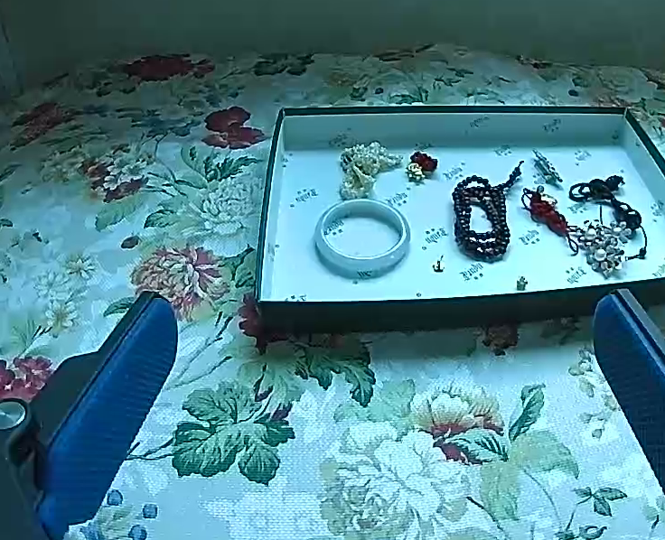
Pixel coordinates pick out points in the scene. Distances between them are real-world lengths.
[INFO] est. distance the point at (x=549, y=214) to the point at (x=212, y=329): 0.265 metres
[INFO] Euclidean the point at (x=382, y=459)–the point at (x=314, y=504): 0.046 metres
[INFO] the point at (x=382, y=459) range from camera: 0.304 metres
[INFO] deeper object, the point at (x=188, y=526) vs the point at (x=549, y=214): the point at (x=549, y=214)
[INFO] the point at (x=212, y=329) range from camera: 0.366 metres
